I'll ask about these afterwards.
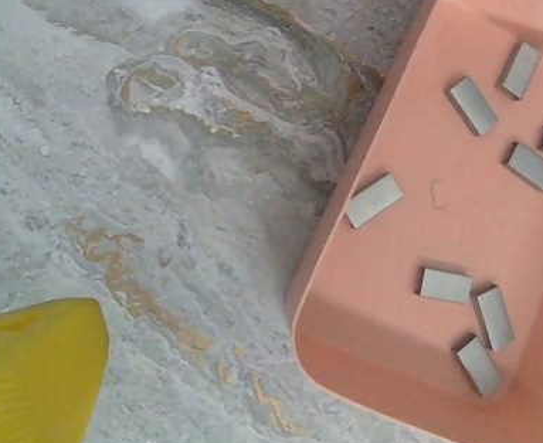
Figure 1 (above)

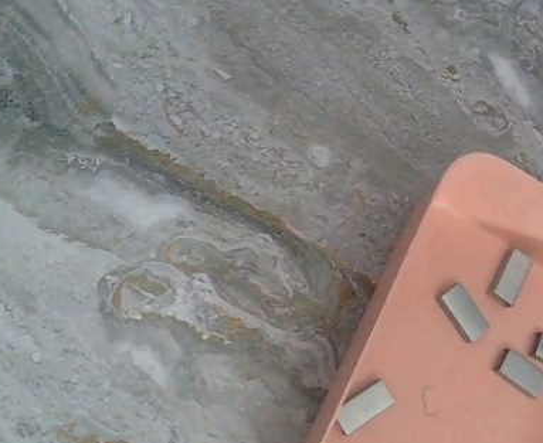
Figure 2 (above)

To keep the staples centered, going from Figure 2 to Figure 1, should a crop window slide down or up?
up
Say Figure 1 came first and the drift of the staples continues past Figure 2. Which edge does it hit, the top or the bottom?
the bottom
